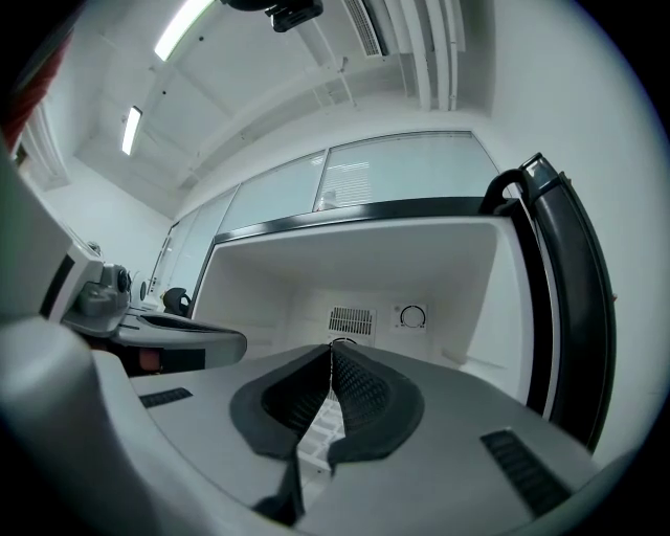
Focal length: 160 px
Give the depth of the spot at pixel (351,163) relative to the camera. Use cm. 91.8 cm
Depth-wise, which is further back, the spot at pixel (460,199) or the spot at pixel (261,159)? the spot at pixel (261,159)
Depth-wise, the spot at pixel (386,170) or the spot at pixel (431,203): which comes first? the spot at pixel (431,203)
